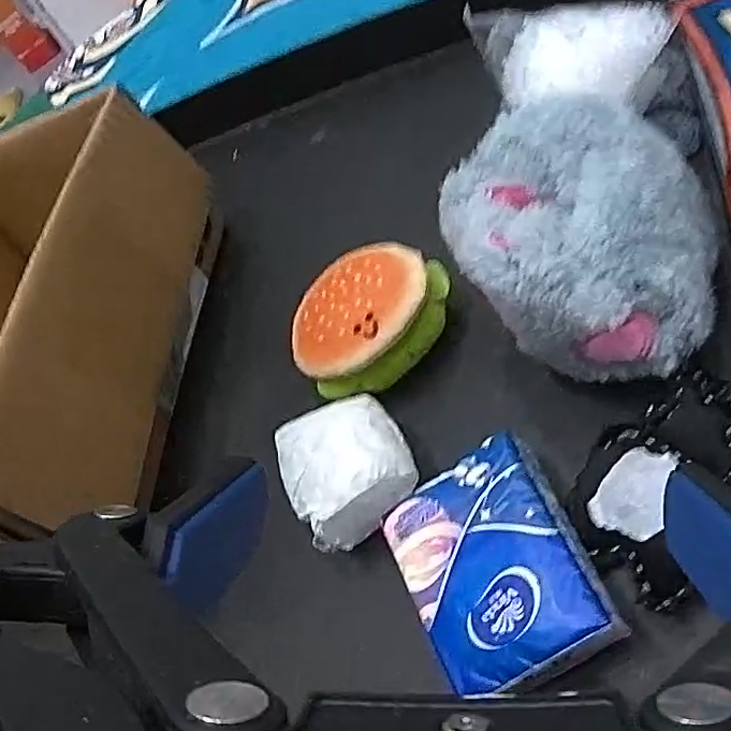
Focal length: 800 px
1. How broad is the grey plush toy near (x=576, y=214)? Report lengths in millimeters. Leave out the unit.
72
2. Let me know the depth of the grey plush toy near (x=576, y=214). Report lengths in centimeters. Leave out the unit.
22.3
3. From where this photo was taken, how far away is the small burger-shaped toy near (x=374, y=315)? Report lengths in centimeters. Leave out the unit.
27.8
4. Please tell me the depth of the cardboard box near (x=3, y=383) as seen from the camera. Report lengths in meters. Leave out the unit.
0.238
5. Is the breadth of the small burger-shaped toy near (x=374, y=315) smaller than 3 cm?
Nope
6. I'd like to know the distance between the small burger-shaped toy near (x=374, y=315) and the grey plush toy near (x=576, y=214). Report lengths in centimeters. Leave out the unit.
8.9
